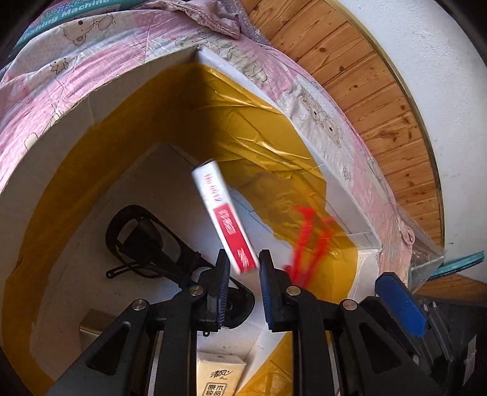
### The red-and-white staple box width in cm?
1.3 cm

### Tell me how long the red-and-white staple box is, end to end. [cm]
6.0 cm

